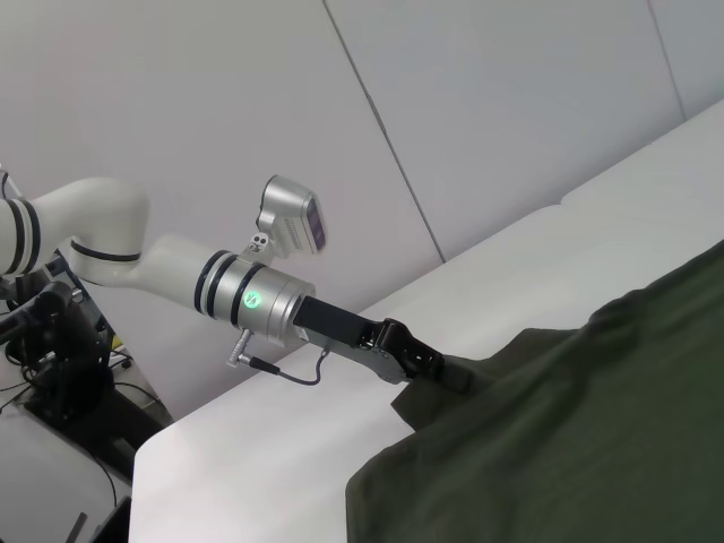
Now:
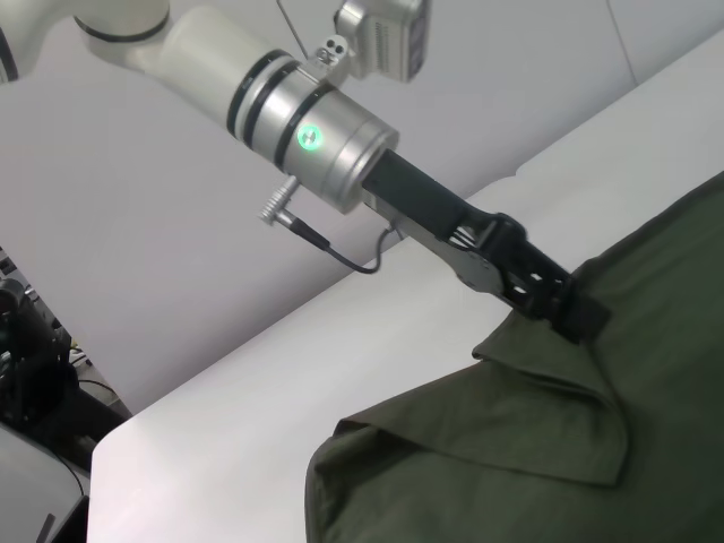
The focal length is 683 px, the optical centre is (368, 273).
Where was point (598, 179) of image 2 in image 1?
[645, 213]
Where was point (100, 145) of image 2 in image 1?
[160, 160]
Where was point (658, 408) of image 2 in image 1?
[701, 446]
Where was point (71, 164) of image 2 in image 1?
[132, 177]
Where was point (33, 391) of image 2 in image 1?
[74, 392]
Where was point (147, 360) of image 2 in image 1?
[191, 368]
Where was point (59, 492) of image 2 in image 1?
[92, 493]
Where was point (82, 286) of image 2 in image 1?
[134, 294]
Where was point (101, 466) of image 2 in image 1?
[144, 469]
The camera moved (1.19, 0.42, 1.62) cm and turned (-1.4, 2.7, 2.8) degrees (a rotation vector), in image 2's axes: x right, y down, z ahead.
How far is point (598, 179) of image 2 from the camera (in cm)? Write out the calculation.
Same point in image 1: (645, 213)
Lens distortion: small
Corrected for the turn = (645, 213) rotated by (1.4, -2.7, -2.8) degrees = (605, 185)
Shift in x = 605 − 598 = 7 px, too small to triangulate
Estimated depth ≈ 72.6 cm
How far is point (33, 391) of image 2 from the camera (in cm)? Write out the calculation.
Same point in image 1: (74, 392)
Lens distortion: small
Corrected for the turn = (74, 392) rotated by (1.4, -2.7, -2.8) degrees = (42, 392)
Shift in x = 42 − 33 = 9 px, too small to triangulate
Estimated depth ≈ 157.4 cm
